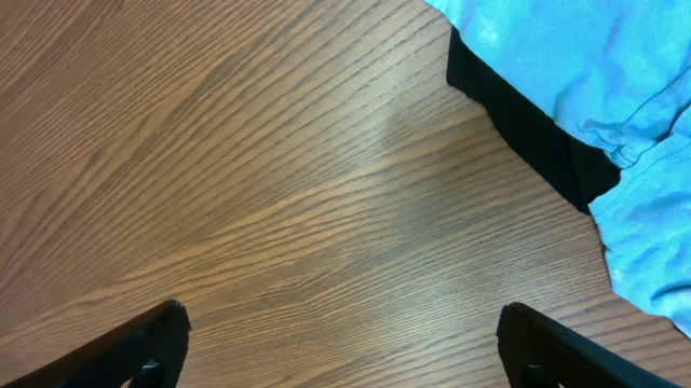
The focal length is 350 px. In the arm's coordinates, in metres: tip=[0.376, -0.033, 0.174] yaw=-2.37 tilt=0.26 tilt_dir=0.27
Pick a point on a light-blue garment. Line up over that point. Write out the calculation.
Light-blue garment: at (591, 55)
Spot straight below the gripper: (398, 168)
Offset right in the picture ≈ 0.108 m
Offset up in the picture ≈ 0.076 m
Picture right, in the arm's axes = (cos(yaw), sin(yaw)) = (cos(-2.37), sin(-2.37)) = (-0.717, -0.697)
Picture up, in the arm's axes = (-sin(yaw), cos(yaw)) = (0.697, -0.717)
Move = offset right × picture right + offset up × picture up = 0.108 × (-0.717, -0.697) + 0.076 × (0.697, -0.717) = (-0.024, -0.130) m
Goal = tip + move = (0.376, -0.033) + (-0.024, -0.130) = (0.352, -0.163) m
Distance to move = √((-0.024)² + (-0.130)²) = 0.132 m
Lined up before moving (within 0.02 m)? 0.132 ≥ 0.02, so no
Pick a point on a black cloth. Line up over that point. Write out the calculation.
Black cloth: at (574, 166)
Spot straight below the gripper: (398, 168)
Offset right in the picture ≈ 0.114 m
Offset up in the picture ≈ 0.011 m
Picture right, in the arm's axes = (cos(yaw), sin(yaw)) = (cos(-2.37), sin(-2.37)) = (-0.717, -0.697)
Picture up, in the arm's axes = (-sin(yaw), cos(yaw)) = (0.697, -0.717)
Move = offset right × picture right + offset up × picture up = 0.114 × (-0.717, -0.697) + 0.011 × (0.697, -0.717) = (-0.074, -0.087) m
Goal = tip + move = (0.376, -0.033) + (-0.074, -0.087) = (0.302, -0.120) m
Distance to move = √((-0.074)² + (-0.087)²) = 0.114 m
Lined up before moving (within 0.02 m)? 0.114 ≥ 0.02, so no
